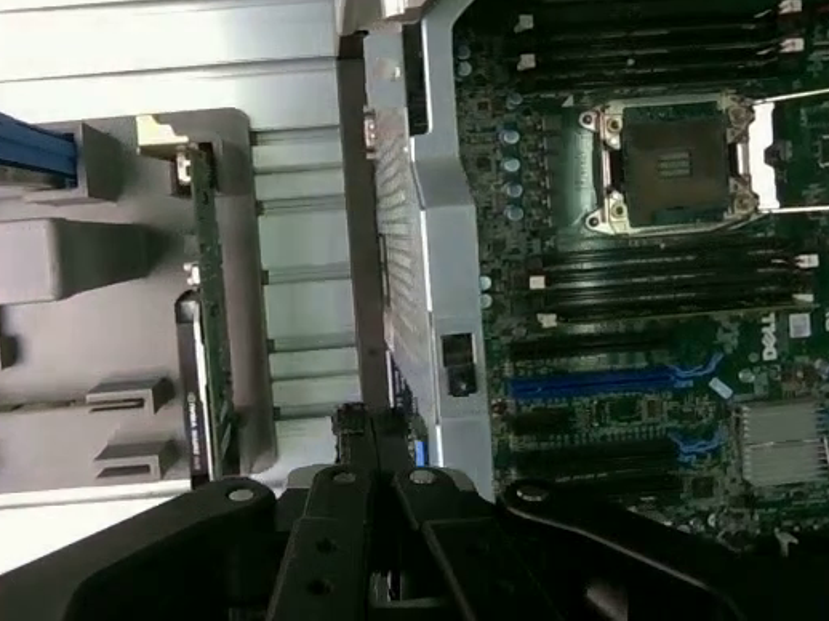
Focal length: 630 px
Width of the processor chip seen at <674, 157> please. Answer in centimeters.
approx. 5.9 centimeters
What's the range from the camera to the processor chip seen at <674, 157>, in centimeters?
approx. 34.2 centimeters
